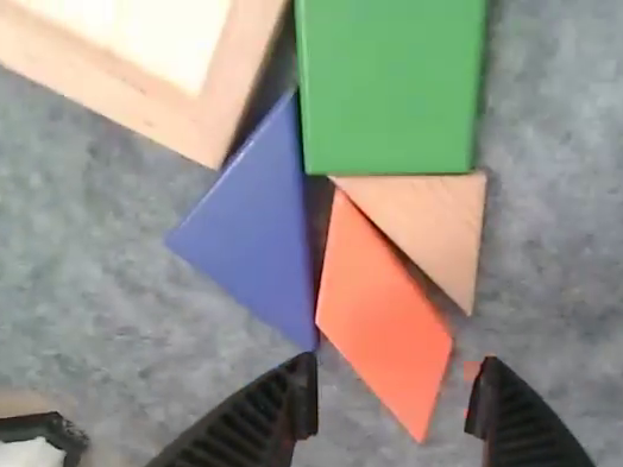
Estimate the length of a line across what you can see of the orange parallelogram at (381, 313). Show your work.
Real size ≈ 2.6 cm
Endpoints: (338, 350), (418, 283)
Apparent size = √((418 − 338)² + (350 − 283)²) = 104 px
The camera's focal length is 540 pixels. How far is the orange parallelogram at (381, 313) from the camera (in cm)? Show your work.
Distance = focal length × real size ÷ apparent size = 540 × 2.6 ÷ 104 = 13.5 cm
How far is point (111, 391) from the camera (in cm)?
15.8
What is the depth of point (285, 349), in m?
0.15
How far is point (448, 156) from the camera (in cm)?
11.0
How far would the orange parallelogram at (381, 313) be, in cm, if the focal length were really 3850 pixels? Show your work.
Distance = focal length × real size ÷ apparent size = 3850 × 2.6 ÷ 104 = 96.2 cm
